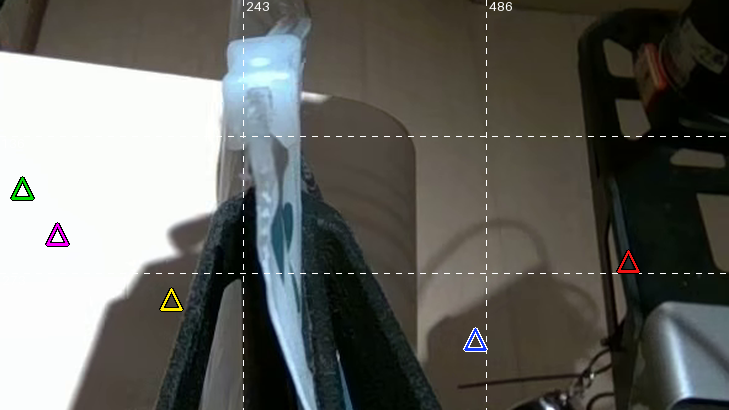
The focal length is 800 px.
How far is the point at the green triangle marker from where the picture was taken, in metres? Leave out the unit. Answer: 0.283
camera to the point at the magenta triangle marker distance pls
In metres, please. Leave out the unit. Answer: 0.275
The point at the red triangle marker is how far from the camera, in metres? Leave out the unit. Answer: 0.449
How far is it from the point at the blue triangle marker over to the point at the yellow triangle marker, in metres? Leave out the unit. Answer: 0.927
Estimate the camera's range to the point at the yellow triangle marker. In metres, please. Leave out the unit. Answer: 0.271
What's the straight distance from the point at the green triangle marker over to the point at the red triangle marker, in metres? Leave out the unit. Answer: 0.311
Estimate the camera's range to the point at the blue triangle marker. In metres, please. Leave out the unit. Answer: 1.159
